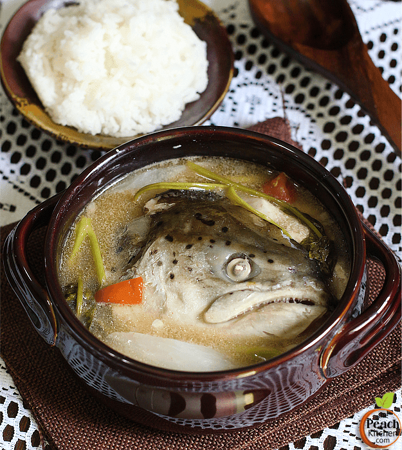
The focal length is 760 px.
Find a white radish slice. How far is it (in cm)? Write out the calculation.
Location: (169, 352)
Opposite edges: (107, 339), (237, 366)
Size in the image = sqrt((237 - 107)**2 + (366 - 339)**2) = 133 px
Real size ~ 7.9 cm
Distance from the camera = focal length * real size / size in the image = 760 * 7.9 / 133 = 45.1 cm
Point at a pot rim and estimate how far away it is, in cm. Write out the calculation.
Location: (222, 375)
Opposite edges: (47, 269), (363, 243)
Size in the image = sqrt((363 - 47)**2 + (269 - 243)**2) = 317 px
Real size ~ 18.3 cm
Distance from the camera = focal length * real size / size in the image = 760 * 18.3 / 317 = 43.9 cm
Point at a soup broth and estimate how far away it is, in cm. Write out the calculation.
Location: (203, 265)
Opposite edges: (59, 270), (347, 260)
Size in the image = sqrt((347 - 59)**2 + (270 - 260)**2) = 288 px
Real size ~ 17.9 cm
Distance from the camera = focal length * real size / size in the image = 760 * 17.9 / 288 = 47.2 cm
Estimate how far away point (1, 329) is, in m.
0.533
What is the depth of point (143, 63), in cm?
62.9
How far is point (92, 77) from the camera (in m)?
0.622
